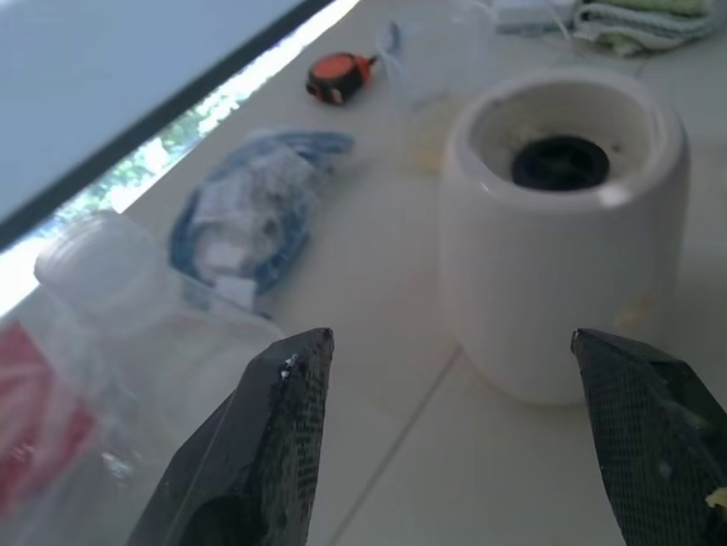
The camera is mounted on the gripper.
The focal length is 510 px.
the tape measure located at (338, 78) width, estimated (millimetres) = 60
the dark socket located at (559, 161) z distance from camera (millimetres) = 242
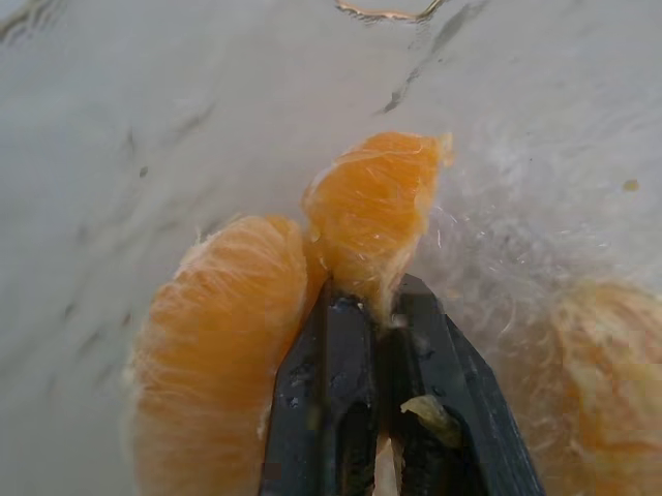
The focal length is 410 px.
the orange segment located at (375, 212) width, estimated (millimetres) = 25
the orange segment located at (375, 212) z distance from camera (millimetres) = 80
